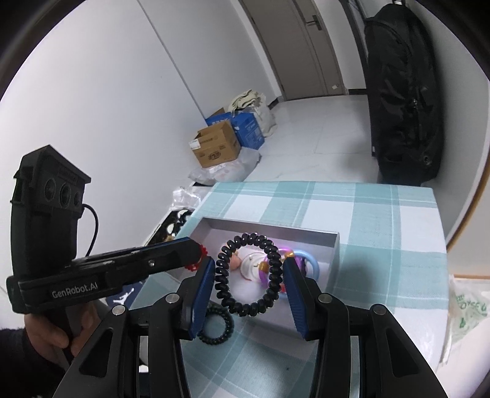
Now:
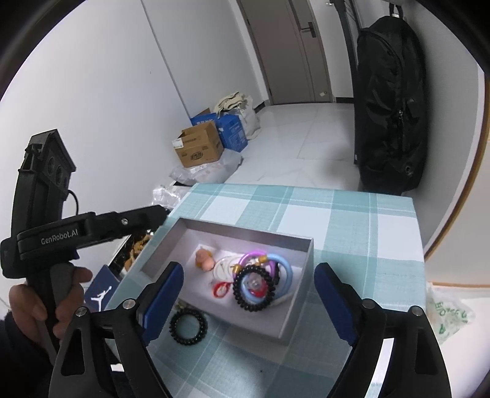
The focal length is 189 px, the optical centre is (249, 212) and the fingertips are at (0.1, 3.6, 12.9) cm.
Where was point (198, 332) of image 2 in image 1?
[224, 331]
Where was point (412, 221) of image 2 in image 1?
[433, 212]
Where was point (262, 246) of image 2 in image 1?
[287, 242]
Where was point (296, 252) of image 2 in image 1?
[322, 248]
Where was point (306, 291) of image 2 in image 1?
[333, 286]
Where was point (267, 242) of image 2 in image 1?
[292, 238]
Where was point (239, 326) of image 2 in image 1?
[265, 324]
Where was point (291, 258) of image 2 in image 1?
[317, 254]
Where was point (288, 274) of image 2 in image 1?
[315, 270]
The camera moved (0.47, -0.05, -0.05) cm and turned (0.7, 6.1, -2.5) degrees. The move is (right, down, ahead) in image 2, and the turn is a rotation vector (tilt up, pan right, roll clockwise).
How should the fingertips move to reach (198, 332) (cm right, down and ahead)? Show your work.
Same point in image 1: (224, 331)
Lens distortion: too large to triangulate
Depth by eye ≈ 18.3 cm
Right of the camera ≈ -6.0 cm
Down from the camera ≈ 14.0 cm
From the fingertips = (right, down, depth) − fingertips = (-6.0, 14.0, 18.3) − (0.1, 3.6, 12.9) = (-6.1, 10.4, 5.4) cm
Between the fingers? no
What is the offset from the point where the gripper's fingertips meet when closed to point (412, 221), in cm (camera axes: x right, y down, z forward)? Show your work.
Same point in image 1: (433, 212)
Lens distortion: too large to triangulate
Depth by eye ≈ 19.5 cm
Right of the camera ≈ 23.2 cm
Down from the camera ≈ 1.3 cm
From the fingertips = (right, down, depth) − fingertips = (23.2, 1.3, 19.5) − (0.1, 3.6, 12.9) = (23.1, -2.3, 6.6) cm
Between the fingers? no
